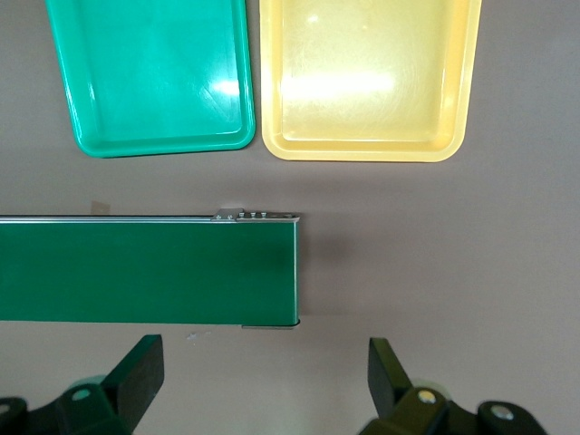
Input: Where along the depth axis is the spot at 371,203, counting from the camera?
Output: About 510 millimetres
Input: Find the distance between the spot at 224,36 and the spot at 429,97.
Output: About 285 millimetres
Input: If I'm looking through this camera, how far away is the spot at 102,306?
Output: About 495 millimetres
Input: Estimate the camera's range to the spot at 559,98.
Output: About 461 millimetres
Input: Distance of the spot at 371,203 relative to the spot at 559,98?
Output: About 281 millimetres
Input: Could you estimate how far the spot at 140,243 is from the camera?
Output: About 468 millimetres
Input: Work out how far the spot at 167,275 is from the spot at 102,306.
Output: About 110 millimetres
Input: The spot at 167,275 is how far from the camera?
Output: About 479 millimetres
